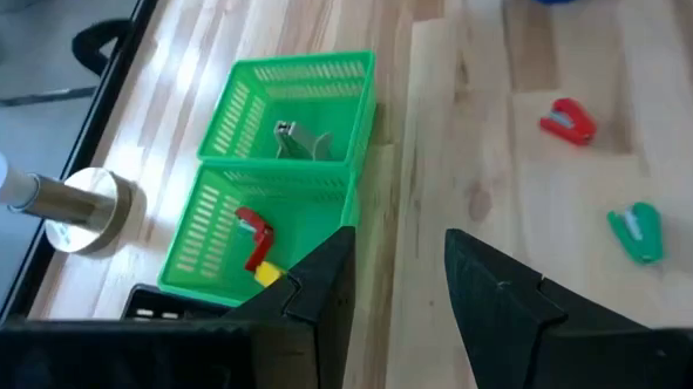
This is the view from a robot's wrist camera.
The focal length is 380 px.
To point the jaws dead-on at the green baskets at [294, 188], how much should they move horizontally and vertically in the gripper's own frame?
7.3 cm left, 6.2 cm down
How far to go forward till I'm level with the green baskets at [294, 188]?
roughly 21.8 cm
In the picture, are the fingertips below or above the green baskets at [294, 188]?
below
